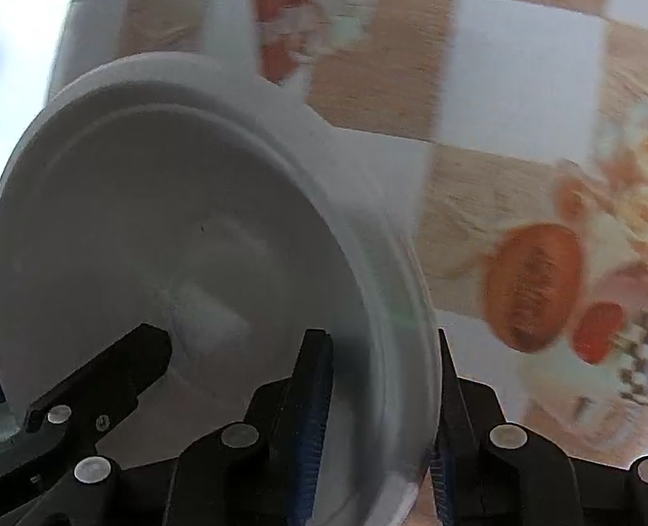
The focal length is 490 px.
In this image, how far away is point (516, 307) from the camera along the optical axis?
0.189 meters

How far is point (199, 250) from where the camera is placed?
0.146 metres

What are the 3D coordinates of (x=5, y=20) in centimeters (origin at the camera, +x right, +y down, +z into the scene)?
(-100.8, -70.0, 111.6)

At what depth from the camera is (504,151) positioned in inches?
7.15

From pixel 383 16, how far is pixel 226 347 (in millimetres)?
152

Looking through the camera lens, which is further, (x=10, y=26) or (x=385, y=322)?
(x=10, y=26)

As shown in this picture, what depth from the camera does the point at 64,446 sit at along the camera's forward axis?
98mm

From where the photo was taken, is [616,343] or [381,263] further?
[616,343]

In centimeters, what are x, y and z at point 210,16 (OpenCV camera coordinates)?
(-6.2, -12.6, 22.5)

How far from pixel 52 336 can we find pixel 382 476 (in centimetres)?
11.5

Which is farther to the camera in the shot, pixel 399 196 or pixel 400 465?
pixel 399 196

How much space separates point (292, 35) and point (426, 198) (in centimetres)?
10.0

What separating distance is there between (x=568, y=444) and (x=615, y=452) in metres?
0.024

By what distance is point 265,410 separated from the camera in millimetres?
92

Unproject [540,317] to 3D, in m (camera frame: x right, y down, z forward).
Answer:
(0.088, 0.024, 0.185)

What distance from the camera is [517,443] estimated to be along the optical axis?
7.4 centimetres

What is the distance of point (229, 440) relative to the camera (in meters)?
0.080

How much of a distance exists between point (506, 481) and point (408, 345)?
0.105 ft

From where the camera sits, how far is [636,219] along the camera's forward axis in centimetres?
16.5

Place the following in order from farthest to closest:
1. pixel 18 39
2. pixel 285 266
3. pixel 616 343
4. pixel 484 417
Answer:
pixel 18 39
pixel 616 343
pixel 285 266
pixel 484 417

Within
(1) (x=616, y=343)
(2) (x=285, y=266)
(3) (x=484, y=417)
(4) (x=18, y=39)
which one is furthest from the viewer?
(4) (x=18, y=39)

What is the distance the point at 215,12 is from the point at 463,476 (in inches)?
9.34

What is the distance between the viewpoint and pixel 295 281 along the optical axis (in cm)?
13.2
